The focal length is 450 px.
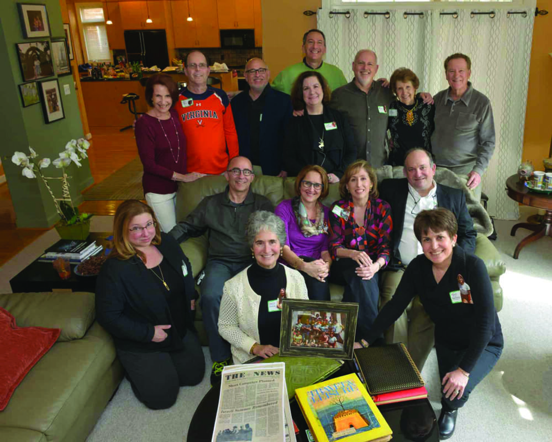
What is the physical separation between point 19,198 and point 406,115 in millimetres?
3914

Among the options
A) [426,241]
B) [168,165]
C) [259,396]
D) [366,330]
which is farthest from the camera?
[168,165]

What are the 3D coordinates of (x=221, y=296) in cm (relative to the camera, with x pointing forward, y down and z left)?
(249, 42, 30)

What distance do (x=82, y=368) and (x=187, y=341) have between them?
1.86 feet

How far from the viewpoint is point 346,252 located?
103 inches

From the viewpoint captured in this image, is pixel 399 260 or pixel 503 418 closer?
pixel 503 418

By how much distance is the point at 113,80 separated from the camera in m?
9.01

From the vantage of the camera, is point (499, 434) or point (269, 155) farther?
point (269, 155)

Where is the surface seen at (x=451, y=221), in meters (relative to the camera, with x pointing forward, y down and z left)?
(2.03, 0.00, -0.79)

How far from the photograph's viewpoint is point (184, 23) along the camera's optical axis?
10.3 meters

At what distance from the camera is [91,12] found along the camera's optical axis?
36.9ft

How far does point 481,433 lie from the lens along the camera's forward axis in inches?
85.0

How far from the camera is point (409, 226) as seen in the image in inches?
108

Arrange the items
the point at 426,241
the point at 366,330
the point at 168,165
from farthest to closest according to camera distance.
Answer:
1. the point at 168,165
2. the point at 366,330
3. the point at 426,241

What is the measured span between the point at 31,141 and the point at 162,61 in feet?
22.0

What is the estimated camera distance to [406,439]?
1.58 metres

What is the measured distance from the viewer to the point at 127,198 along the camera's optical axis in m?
5.56

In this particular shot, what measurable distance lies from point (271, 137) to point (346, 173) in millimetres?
885

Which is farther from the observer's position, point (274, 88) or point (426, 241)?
point (274, 88)

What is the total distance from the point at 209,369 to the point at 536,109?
3967 millimetres

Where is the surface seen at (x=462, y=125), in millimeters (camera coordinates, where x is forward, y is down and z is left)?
(3439, -728, -1422)

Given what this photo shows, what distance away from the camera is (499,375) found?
252 centimetres

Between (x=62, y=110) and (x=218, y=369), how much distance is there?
3.86 meters
